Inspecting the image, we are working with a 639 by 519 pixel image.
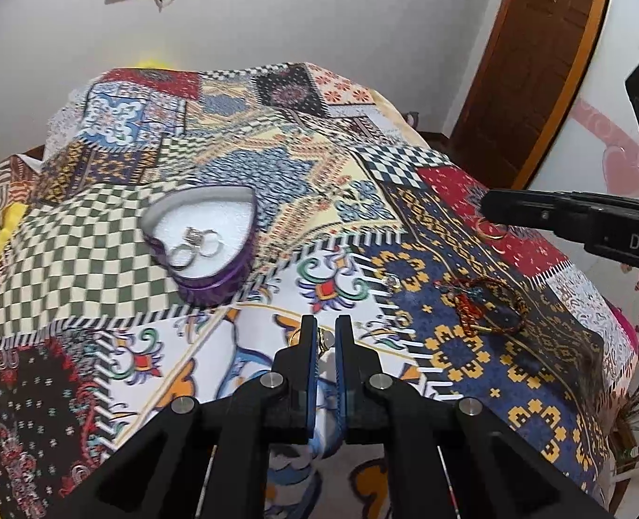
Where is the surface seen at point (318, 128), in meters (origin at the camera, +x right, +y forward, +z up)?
(-0.002, 0.417, 0.203)

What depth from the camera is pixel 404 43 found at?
1297 millimetres

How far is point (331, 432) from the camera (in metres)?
0.115

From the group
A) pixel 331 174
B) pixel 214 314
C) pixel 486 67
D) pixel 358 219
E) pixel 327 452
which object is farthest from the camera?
pixel 486 67

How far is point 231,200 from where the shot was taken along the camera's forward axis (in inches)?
8.88

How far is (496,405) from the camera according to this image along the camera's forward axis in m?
0.118

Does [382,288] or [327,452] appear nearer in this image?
[327,452]

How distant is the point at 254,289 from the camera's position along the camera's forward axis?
0.650ft

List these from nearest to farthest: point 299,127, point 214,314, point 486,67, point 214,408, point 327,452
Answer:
point 214,408 < point 327,452 < point 214,314 < point 299,127 < point 486,67

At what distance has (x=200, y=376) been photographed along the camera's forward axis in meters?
0.156

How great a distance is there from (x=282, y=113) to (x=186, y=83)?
0.339 metres

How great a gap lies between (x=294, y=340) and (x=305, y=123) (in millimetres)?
370

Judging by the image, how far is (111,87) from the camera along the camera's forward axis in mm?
359

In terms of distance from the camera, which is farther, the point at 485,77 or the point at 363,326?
the point at 485,77

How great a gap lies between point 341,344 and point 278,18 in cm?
145.0

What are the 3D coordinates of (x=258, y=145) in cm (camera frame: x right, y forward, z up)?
(-7.5, 32.9, 13.9)

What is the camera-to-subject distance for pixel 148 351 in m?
0.164

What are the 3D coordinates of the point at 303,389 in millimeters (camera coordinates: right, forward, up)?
(-5, 78, -38)

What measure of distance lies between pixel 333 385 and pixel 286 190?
0.195 metres

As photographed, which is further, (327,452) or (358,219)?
(358,219)

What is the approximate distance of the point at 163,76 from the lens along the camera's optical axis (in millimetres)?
514

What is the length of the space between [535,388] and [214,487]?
0.537ft

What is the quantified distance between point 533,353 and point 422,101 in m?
2.031
